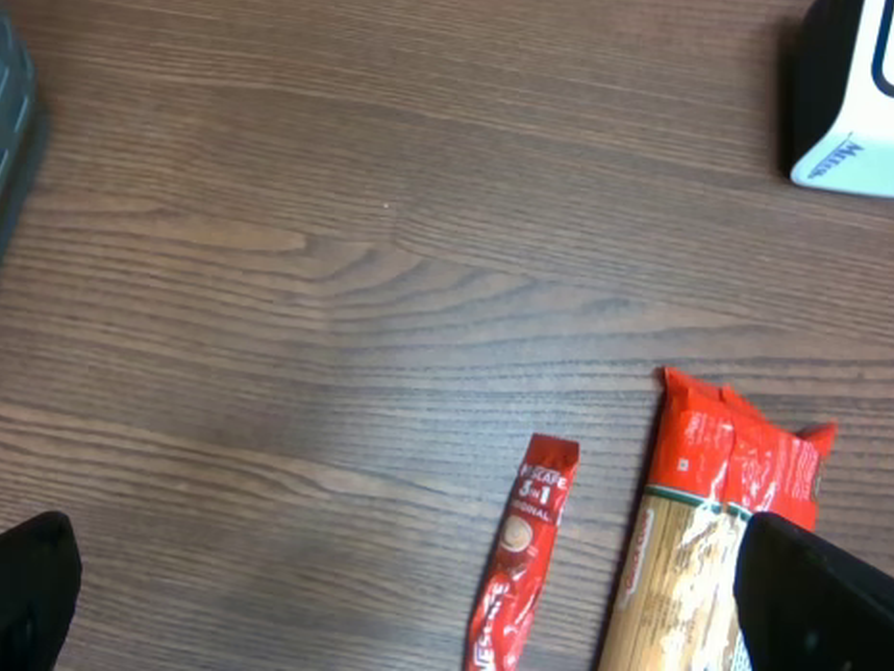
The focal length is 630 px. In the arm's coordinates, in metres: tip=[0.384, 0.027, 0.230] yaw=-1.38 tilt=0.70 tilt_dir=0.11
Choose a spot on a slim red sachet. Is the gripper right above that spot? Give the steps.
Slim red sachet: pixel (500, 623)
Where the gripper would land: (366, 503)
Gap right in the image ≈ 0.067 m
Gap up in the image ≈ -0.057 m
Image right, in the arm's axes = (cos(yaw), sin(yaw)) = (cos(-1.38), sin(-1.38)) = (0.190, -0.982)
Image up, in the arm's axes = (-sin(yaw), cos(yaw)) = (0.982, 0.190)
Move = gap right × image right + gap up × image up = 0.067 × (0.190, -0.982) + (-0.057) × (0.982, 0.190) = (-0.043, -0.077) m
Goal = tip + move = (0.384, 0.027) + (-0.043, -0.077) = (0.341, -0.050) m
Length of the move = √((-0.043)² + (-0.077)²) = 0.088 m
Lined up (within 0.02 m)? 0.088 ≥ 0.02, so no
